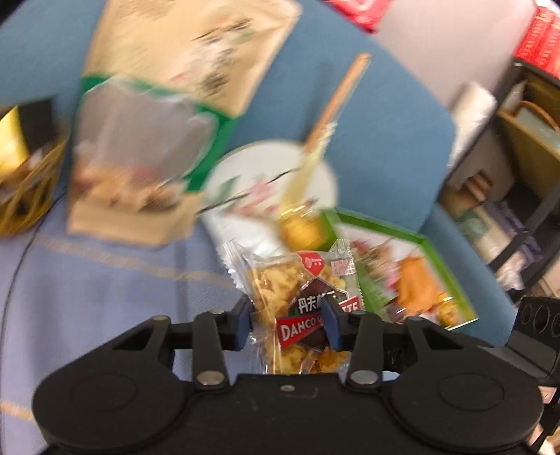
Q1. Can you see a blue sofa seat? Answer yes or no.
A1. Yes.

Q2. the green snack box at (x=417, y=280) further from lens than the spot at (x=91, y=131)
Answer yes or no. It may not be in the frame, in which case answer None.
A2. Yes.

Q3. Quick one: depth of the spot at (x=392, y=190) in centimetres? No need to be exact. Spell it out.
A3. Forty-two centimetres.

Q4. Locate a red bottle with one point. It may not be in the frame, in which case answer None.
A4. None

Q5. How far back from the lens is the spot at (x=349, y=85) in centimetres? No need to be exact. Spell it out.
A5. Twenty-six centimetres.

